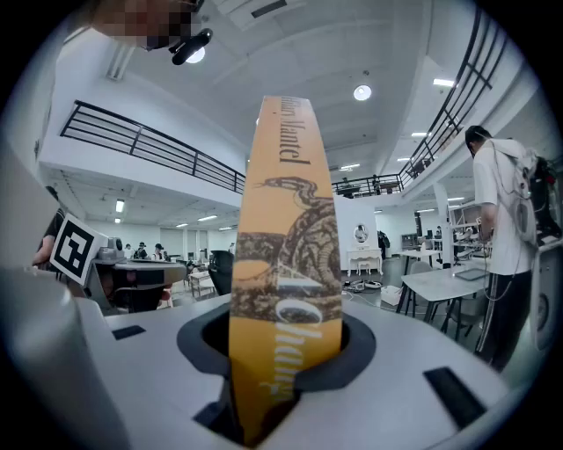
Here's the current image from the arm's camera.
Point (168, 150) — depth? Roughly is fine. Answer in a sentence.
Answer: I'd say 2.3 metres.
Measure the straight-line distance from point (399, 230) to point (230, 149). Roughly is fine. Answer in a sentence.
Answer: I'd say 8.1 metres.
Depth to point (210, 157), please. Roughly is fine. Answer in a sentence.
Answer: Its depth is about 3.2 metres.
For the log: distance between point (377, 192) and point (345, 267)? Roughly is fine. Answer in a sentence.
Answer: I get 3.9 metres.
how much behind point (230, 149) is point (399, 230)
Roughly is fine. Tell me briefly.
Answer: Estimated 0.8 metres.
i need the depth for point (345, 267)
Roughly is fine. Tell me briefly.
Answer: About 3.9 metres from the camera.
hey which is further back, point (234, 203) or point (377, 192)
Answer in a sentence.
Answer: Point (377, 192) lies farther out.
